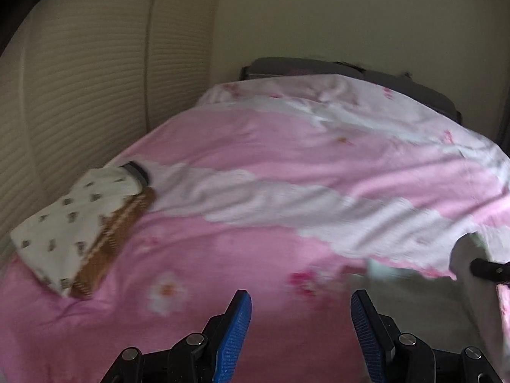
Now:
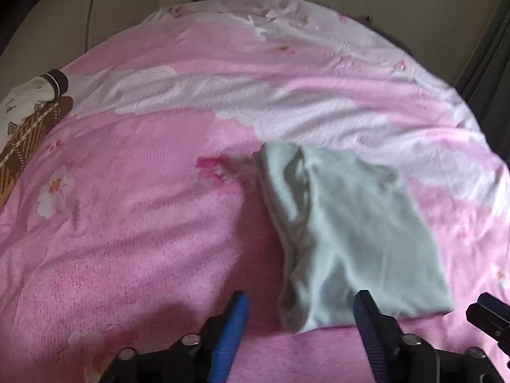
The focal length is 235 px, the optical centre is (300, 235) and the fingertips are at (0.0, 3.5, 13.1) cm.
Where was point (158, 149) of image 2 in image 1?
[256, 265]
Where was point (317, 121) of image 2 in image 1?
[381, 229]
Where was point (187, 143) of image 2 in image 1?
[280, 260]
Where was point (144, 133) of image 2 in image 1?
[241, 250]
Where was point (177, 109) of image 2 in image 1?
[266, 226]
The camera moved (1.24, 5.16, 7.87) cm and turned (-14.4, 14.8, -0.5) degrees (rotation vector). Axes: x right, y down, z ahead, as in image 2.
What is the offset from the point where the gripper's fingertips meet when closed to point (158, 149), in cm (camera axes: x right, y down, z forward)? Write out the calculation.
In image 1: (256, 265)
Lens distortion: too large to triangulate
Depth ≈ 18.5 cm
Right of the camera ≈ -13.7 cm
Down from the camera ≈ -8.3 cm
From the fingertips = (right, down, depth) - fingertips = (-13.7, -8.3, 18.5) - (0.0, 3.5, 13.1) = (-13.7, -11.8, 5.4) cm
Between the fingers? no
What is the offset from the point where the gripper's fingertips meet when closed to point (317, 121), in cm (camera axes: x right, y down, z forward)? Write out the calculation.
In image 1: (381, 229)
Lens distortion: too large to triangulate
Depth ≈ 29.5 cm
Right of the camera ≈ 2.4 cm
Down from the camera ≈ -15.6 cm
From the fingertips = (right, down, depth) - fingertips = (2.4, -15.6, 29.5) - (0.0, 3.5, 13.1) = (2.4, -19.1, 16.4) cm
Between the fingers? no
